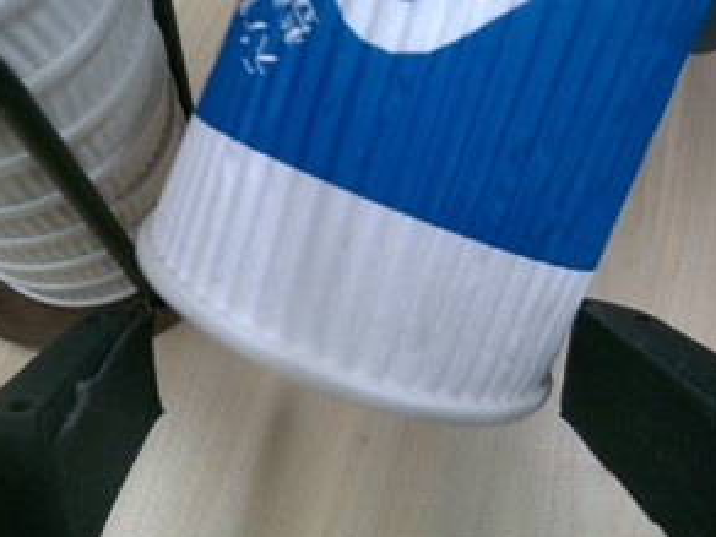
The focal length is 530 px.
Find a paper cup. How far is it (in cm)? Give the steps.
Position in the image: (376, 231)
Edge pixels: (215, 72), (607, 234)
Size in the image = sqrt((607 - 215)**2 + (234 - 72)**2) = 424 px
Actual size ~ 5.9 cm
Depth = focal length * actual size / size in the image = 530 * 5.9 / 424 = 7.4 cm
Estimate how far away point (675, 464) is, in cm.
6.3
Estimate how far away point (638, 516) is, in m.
0.171
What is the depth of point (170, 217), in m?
0.080
